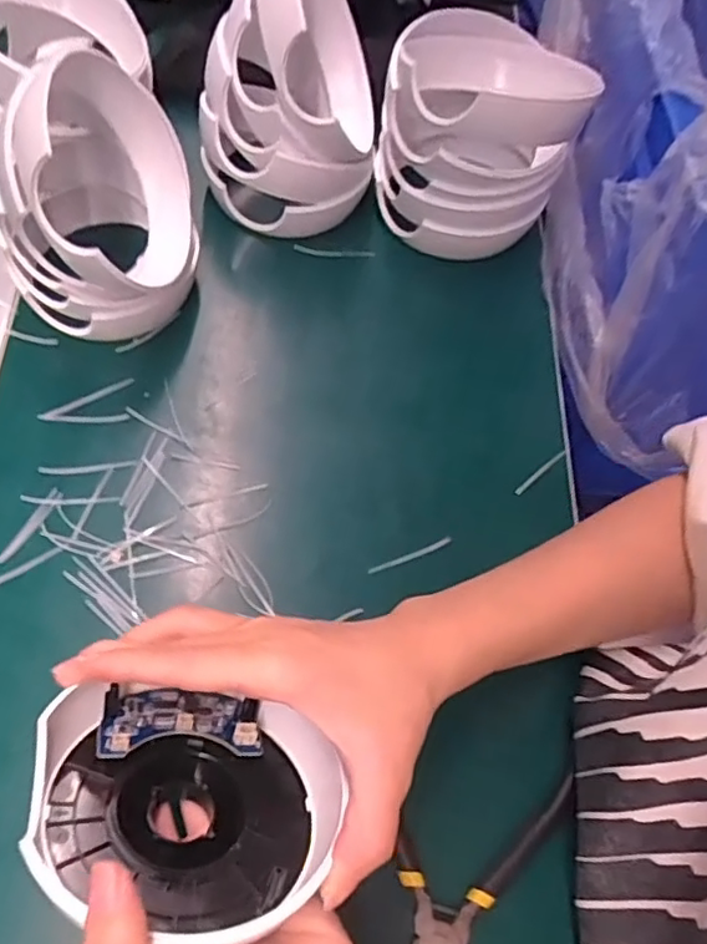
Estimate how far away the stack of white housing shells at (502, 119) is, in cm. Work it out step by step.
Opposite edges: (518, 26), (408, 246)
True span ≈ 15.4 cm
Span in the image = √((518 - 408)² + (246 - 26)²) = 246 px
Focal length ≈ 700 px
Depth = focal length · true span / span in the image = 700 · 15.4 / 246 = 43.8 cm
